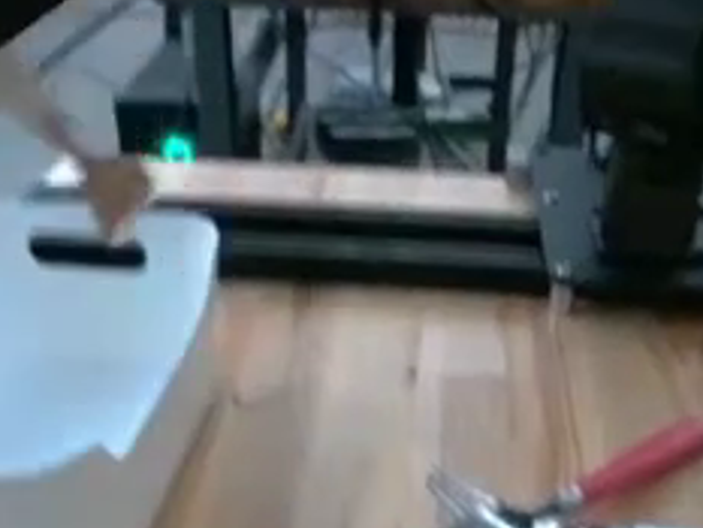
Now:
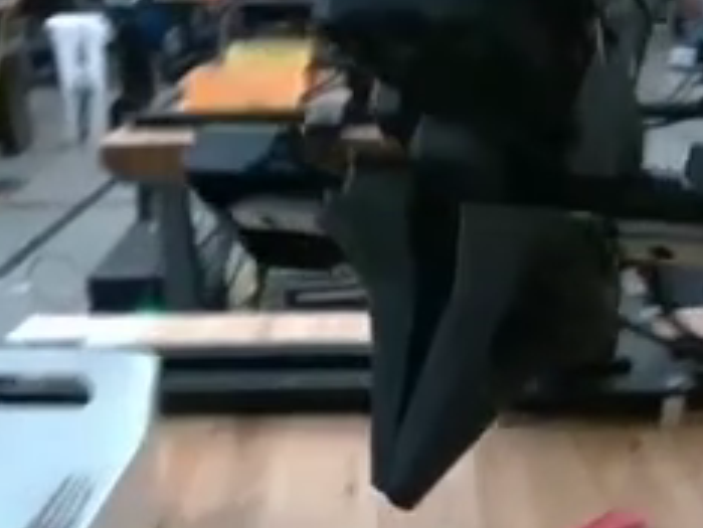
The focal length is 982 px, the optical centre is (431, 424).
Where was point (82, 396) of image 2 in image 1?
[136, 259]
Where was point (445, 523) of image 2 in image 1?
[508, 422]
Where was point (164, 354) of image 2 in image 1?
[220, 218]
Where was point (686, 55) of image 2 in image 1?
out of view
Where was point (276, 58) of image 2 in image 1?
out of view
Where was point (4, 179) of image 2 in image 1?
out of view
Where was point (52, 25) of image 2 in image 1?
out of view
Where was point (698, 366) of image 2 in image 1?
out of view
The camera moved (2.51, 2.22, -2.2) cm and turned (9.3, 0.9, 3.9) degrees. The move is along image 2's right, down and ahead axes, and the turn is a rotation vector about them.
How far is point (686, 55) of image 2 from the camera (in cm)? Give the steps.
Match in image 1: out of view, so can't triangulate
Depth ≈ 169.9 cm
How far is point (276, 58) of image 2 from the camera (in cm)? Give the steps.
Match in image 1: out of view, so can't triangulate
Depth ≈ 209.8 cm
